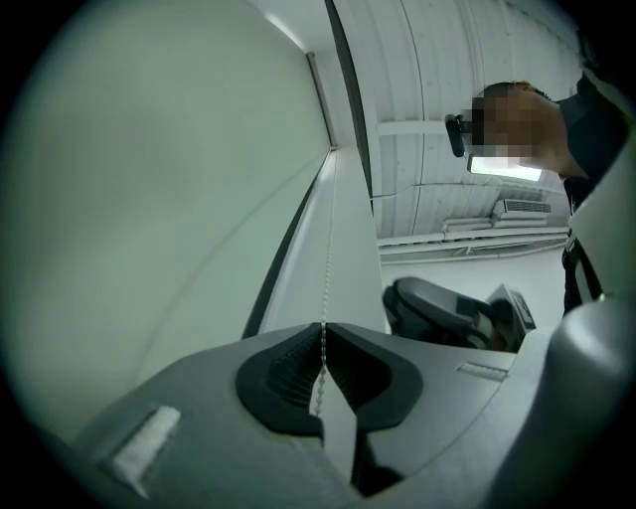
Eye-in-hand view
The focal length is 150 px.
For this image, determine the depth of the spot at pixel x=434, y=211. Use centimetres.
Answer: 152.5
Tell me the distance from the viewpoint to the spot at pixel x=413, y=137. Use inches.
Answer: 41.2
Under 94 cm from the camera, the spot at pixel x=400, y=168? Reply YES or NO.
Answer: NO
